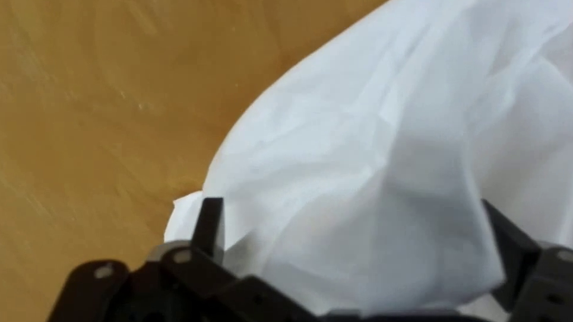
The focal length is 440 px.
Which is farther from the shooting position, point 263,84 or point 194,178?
point 194,178

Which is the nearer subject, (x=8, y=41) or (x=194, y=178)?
(x=8, y=41)

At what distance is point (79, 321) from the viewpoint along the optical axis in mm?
87

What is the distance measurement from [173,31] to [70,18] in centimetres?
3.7

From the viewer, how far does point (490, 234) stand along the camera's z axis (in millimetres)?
143

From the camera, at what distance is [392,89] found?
0.535 feet

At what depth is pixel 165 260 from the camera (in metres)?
0.111

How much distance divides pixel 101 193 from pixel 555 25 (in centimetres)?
19.8

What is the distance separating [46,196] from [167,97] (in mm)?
82

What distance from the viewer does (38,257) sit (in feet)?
0.728

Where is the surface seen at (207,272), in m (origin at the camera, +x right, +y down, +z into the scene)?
(-0.019, 0.027, 0.105)

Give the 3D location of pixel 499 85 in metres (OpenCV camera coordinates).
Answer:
(0.078, -0.028, 0.166)

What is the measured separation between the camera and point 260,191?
0.170m

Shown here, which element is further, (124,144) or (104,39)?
(124,144)

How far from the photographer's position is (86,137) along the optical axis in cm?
18.2

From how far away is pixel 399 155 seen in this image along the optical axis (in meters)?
0.164

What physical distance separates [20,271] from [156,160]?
0.112 metres

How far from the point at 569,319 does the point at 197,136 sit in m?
0.141

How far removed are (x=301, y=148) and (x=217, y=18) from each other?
0.189ft

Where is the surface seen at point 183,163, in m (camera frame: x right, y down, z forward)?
(-0.046, 0.001, 0.194)

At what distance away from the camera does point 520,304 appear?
92mm
